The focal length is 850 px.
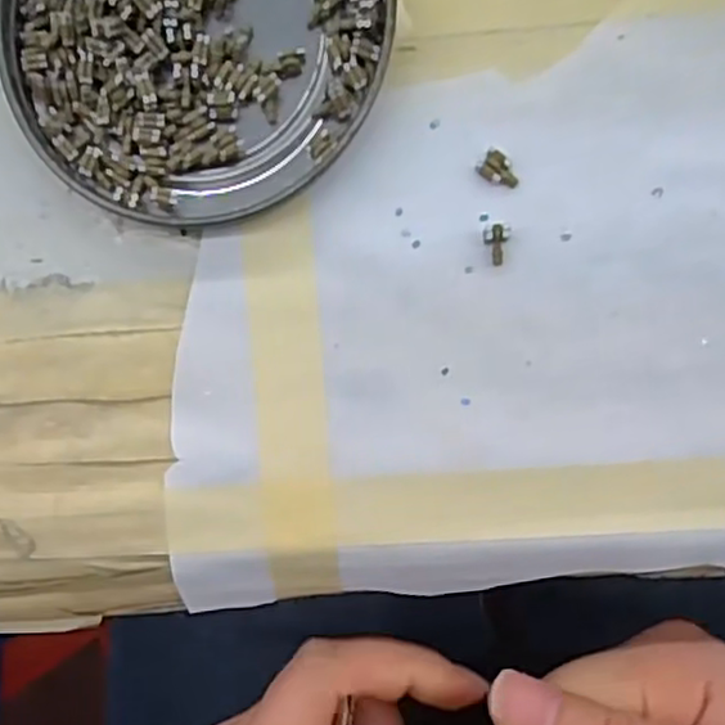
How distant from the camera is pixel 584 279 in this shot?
0.602ft

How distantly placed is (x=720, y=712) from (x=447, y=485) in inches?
3.19

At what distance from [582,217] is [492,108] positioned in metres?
0.03

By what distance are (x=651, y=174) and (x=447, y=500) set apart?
76 millimetres

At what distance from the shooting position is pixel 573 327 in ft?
0.60

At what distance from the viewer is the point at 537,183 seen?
0.608ft

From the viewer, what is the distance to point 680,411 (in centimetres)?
17.9

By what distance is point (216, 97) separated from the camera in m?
0.18

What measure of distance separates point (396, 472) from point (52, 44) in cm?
11.4

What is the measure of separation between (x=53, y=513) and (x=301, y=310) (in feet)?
0.23

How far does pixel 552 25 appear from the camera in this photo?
0.19 meters

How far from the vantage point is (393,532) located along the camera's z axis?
0.18m

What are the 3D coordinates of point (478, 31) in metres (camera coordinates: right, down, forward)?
(0.023, -0.065, 0.189)

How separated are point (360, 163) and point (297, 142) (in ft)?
0.05

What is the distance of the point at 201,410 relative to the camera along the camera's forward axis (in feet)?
0.59

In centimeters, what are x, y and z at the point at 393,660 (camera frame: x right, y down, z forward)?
(0.8, 7.2, 19.9)

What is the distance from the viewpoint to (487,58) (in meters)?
0.19

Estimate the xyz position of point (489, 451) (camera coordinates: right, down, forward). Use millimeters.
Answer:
(26, 20, 181)
